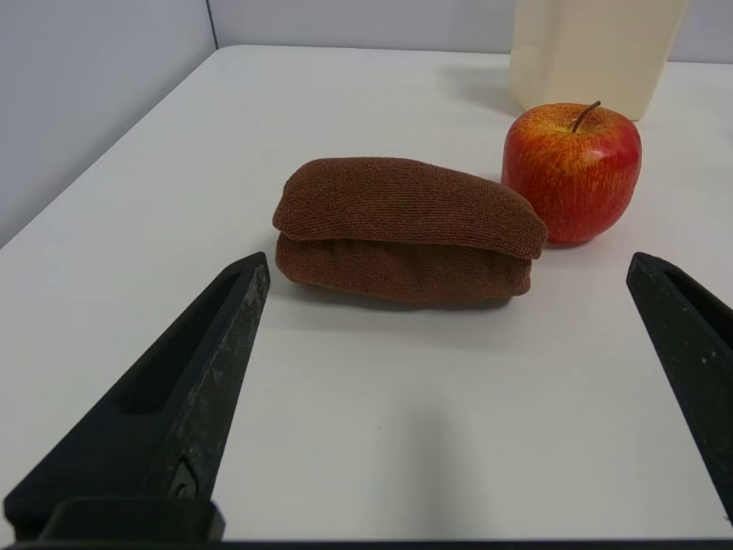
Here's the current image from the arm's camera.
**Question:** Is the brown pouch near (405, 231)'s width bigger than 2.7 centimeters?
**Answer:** Yes

